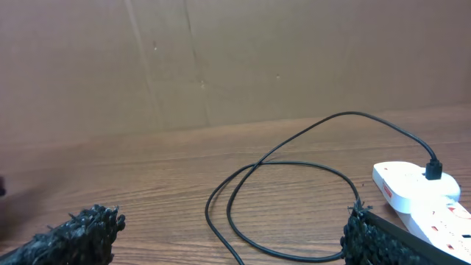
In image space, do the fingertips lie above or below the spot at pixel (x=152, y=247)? Above
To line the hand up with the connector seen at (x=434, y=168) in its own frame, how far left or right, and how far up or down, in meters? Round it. Right: 0.22 m, then down: 0.08 m
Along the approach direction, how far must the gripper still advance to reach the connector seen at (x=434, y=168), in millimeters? Approximately 153 mm
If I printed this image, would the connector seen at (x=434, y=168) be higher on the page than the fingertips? Yes
